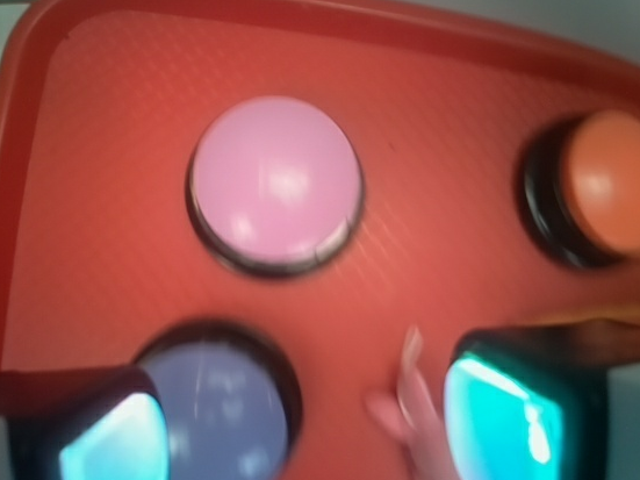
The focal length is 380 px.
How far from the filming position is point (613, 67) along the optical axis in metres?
0.214

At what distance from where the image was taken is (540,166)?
7.75 inches

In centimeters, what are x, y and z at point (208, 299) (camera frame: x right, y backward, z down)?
(-5.4, -18.5, 2.9)

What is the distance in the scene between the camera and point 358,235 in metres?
0.197

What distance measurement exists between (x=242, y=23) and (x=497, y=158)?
0.156 m

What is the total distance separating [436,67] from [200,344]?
0.616 feet

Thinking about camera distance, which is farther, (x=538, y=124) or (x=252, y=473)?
(x=538, y=124)

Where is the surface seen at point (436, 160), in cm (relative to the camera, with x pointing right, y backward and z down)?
(6.2, -20.6, -4.2)

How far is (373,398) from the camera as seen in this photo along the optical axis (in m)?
0.185

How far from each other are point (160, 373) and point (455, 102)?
0.199 meters

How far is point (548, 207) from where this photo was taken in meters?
0.193

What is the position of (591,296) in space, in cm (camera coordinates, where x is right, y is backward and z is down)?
(15.3, -21.0, 3.2)

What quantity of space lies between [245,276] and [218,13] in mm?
138

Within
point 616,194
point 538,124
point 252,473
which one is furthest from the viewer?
point 538,124

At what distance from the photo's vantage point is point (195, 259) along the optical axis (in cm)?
18.6

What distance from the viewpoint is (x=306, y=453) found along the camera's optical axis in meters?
0.183

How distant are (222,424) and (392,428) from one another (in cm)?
8.1

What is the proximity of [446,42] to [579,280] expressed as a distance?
15.0cm

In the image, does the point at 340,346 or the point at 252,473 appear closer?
the point at 252,473

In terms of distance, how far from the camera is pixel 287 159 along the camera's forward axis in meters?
0.163

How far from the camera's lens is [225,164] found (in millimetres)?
160

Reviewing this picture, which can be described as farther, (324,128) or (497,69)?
(497,69)

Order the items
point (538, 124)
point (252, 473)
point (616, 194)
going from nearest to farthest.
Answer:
1. point (252, 473)
2. point (616, 194)
3. point (538, 124)
